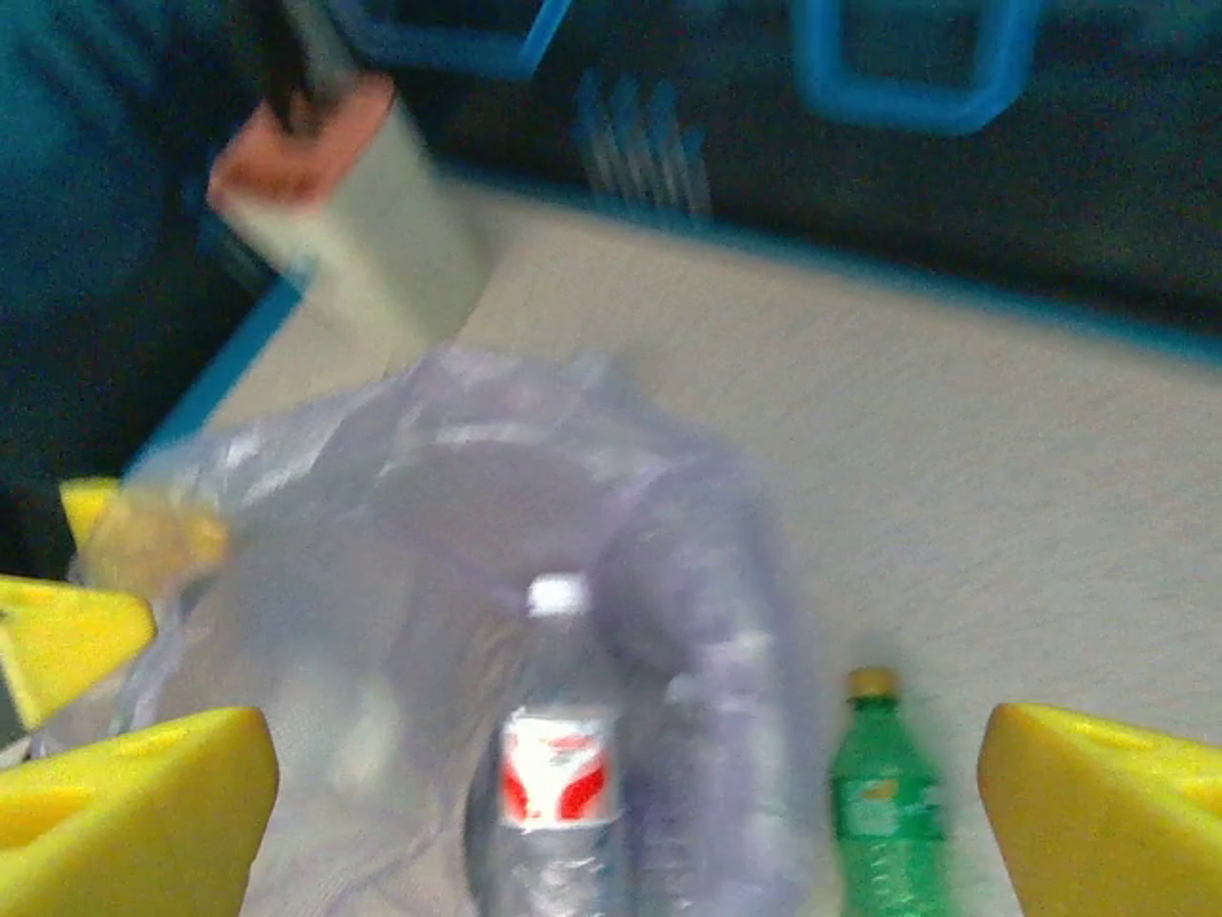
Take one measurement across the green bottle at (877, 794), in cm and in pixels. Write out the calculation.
Actual size ≈ 5.8 cm
Opposite edges: (831, 801), (939, 787)
Size in pixels = √((939 − 831)² + (801 − 787)²) = 109 px
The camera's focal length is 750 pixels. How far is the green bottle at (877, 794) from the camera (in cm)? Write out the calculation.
Depth = focal length × actual size ÷ size in pixels = 750 × 5.8 ÷ 109 = 39.9 cm
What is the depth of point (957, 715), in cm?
45.6
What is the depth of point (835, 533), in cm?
52.9
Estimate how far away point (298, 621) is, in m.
0.314
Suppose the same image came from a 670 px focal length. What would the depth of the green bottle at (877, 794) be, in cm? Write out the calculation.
Depth = focal length × actual size ÷ size in pixels = 670 × 5.8 ÷ 109 = 35.7 cm
